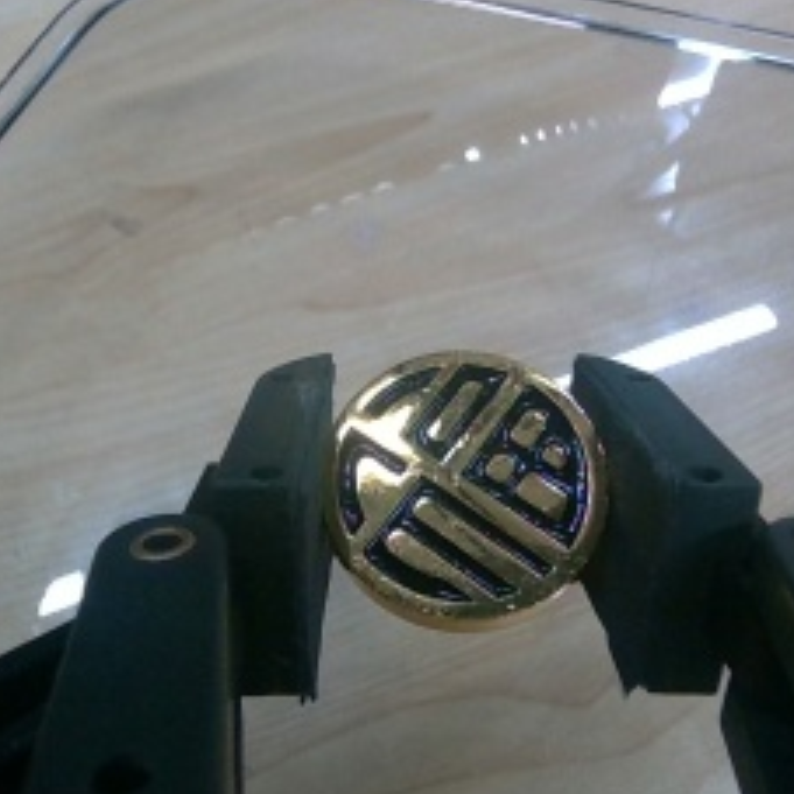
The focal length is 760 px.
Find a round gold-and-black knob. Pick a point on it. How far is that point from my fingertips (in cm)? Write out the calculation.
Where the fingertips would meet: pixel (446, 446), depth ≈ 11.4 cm
Round gold-and-black knob: pixel (463, 491), depth ≈ 9.3 cm
Forward = object depth − fingertip depth = 9.3 − 11.4 = -2.1 cm
Right of the fingertips ≈ 0.0 cm
Down from the fingertips ≈ 0.4 cm
Distance = √(forward² + right² + down²) = √((-2.1)² + 0.0² + 0.4²) = 2.1 cm
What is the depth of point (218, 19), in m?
0.256
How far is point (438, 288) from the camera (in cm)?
19.6
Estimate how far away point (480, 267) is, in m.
0.198
